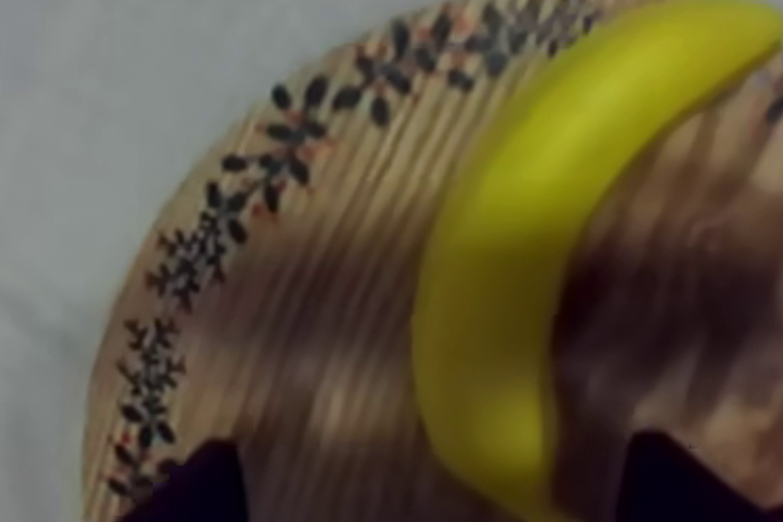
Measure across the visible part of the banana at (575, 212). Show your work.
Real size ≈ 13.6 cm
Edges: (465, 483), (661, 2)
Apparent size = √((661 - 465)² + (483 - 2)²) = 519 px
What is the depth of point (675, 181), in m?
0.220
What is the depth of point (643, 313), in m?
0.225
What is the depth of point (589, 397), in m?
0.230
